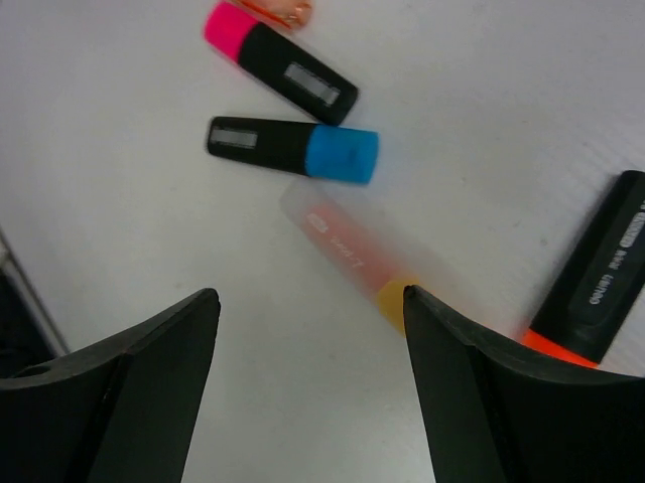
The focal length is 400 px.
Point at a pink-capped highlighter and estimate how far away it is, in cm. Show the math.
Pixel: (254, 45)
Edge pixels: (265, 83), (293, 43)
Size in the image = sqrt((293 - 265)**2 + (83 - 43)**2) = 49 px
Physical size ~ 2.5 cm
Distance from the camera = focal length * physical size / size in the image = 400 * 2.5 / 49 = 20.4 cm
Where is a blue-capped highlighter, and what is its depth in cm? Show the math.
Pixel: (300, 148)
Edge pixels: (288, 172), (295, 122)
Size in the image = sqrt((295 - 288)**2 + (172 - 122)**2) = 50 px
Physical size ~ 2.7 cm
Distance from the camera = focal length * physical size / size in the image = 400 * 2.7 / 50 = 21.6 cm
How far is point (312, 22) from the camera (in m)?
0.220
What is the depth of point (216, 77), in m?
0.250
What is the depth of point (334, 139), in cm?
19.7
